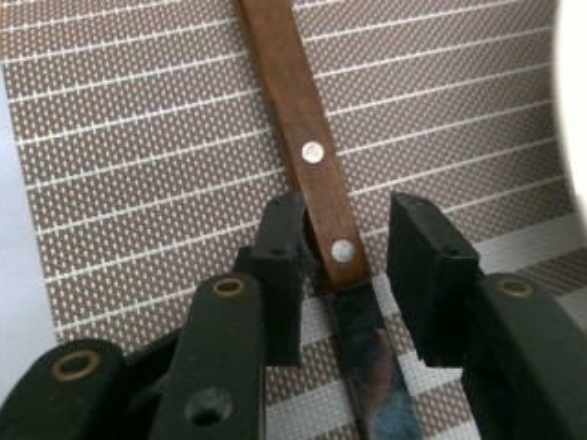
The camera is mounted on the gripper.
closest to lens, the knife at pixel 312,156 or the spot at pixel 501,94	the knife at pixel 312,156
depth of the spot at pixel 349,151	0.12 metres
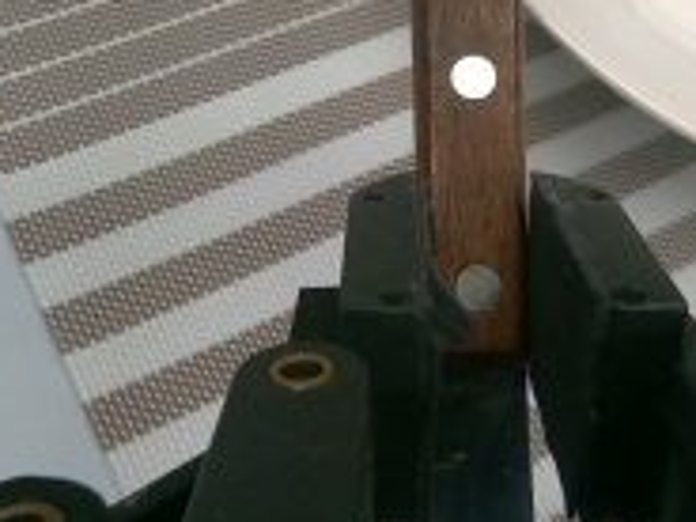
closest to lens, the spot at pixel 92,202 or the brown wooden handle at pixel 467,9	the brown wooden handle at pixel 467,9
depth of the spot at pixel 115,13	0.21 metres
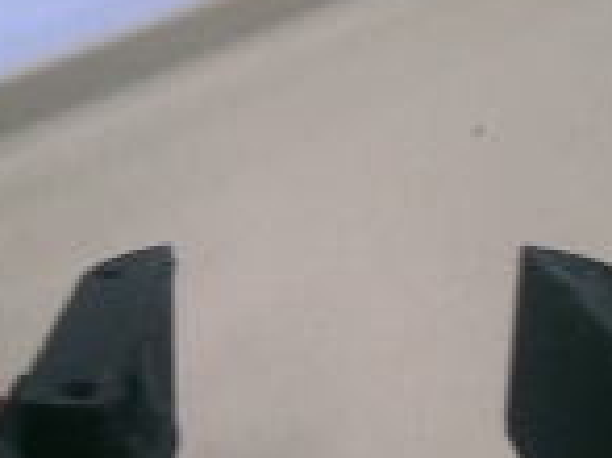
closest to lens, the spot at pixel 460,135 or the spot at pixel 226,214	the spot at pixel 226,214
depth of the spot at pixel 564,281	0.09 metres
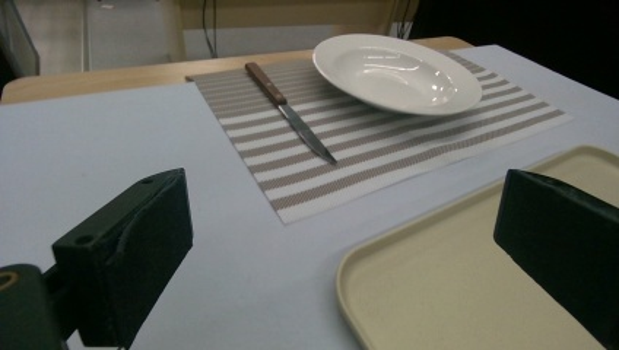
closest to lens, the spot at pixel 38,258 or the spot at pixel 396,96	the spot at pixel 38,258
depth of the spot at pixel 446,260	0.23 metres
